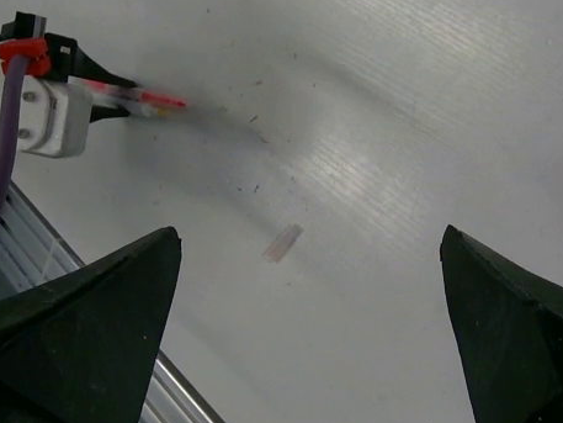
In three-dimensional space, how far apart are pixel <101, 137> and pixel <303, 213> in cm? Round it. Leave out the unit.
=> 23
In three-dimensional space, how far apart are pixel <495, 258> and pixel <408, 374> in cm? Round it. Leave out the unit.
=> 23
In three-dimensional space, how far apart are pixel <178, 120> and pixel <532, 172> in cm? Round it. Leave out the unit.
=> 28
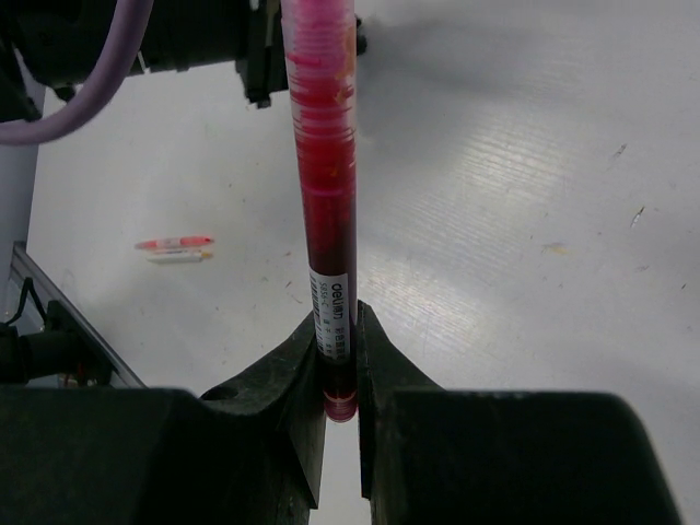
In three-dimensional space, how far apart are pixel <137, 177> and pixel <413, 84> in cm? Round it. Leave out the unit.
=> 39
In three-dimensional space, how far apart are pixel <118, 113> and pixel <376, 238> in cm? Round it. Leave out the unit.
=> 43
In three-dimensional space, how far apart are pixel <587, 377> and pixel <71, 243> in cm? Round it. Leave out the unit.
=> 70
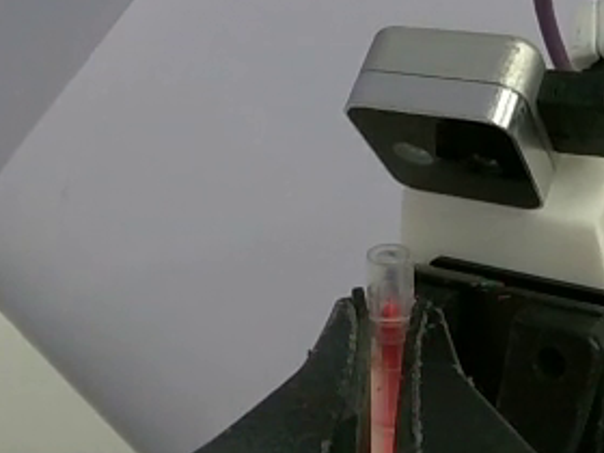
In three-dimensional space, how far apart are pixel <443, 421> and pixel <458, 236> in cm? Round it. Leave out the unit.
=> 12
In three-dimensional space, how far apart are pixel <451, 59> and pixel <11, 182> in cm? Round it. Leave out the unit.
=> 74
In three-dimensional space, how far apart are pixel <197, 387> and pixel <482, 249> in cm? Round it. Leave out the unit.
=> 64
